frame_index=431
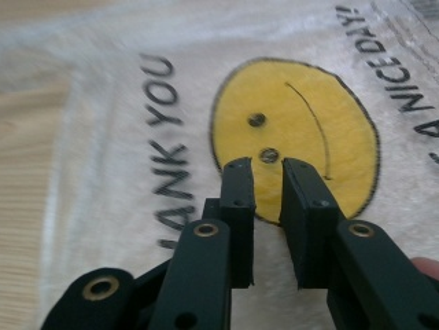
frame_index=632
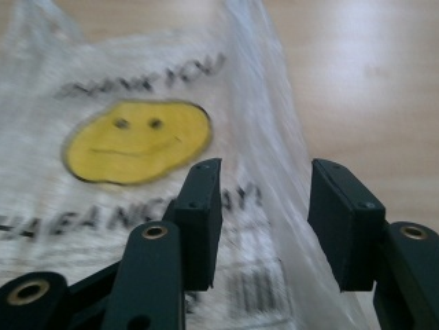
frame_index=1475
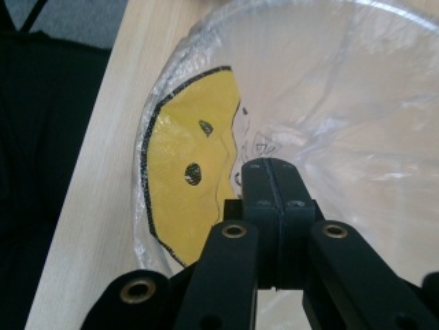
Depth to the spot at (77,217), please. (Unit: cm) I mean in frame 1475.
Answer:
It's roughly 24.9 cm from the lens.
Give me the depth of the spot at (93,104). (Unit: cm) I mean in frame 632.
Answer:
Close to 23.4 cm.
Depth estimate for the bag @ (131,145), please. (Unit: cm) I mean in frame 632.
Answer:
Maybe 20.2 cm.
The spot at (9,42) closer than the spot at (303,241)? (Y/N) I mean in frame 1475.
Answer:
N
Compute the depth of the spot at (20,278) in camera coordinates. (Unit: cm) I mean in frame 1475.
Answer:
Close to 33.9 cm.
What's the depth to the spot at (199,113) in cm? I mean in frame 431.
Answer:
Depth: 14.6 cm.
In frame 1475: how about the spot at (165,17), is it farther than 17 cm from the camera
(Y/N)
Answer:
Y
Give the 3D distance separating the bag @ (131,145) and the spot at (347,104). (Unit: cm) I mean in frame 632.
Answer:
The distance is about 14.7 cm.
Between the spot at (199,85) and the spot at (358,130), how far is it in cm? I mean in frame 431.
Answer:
I get 8.6 cm.
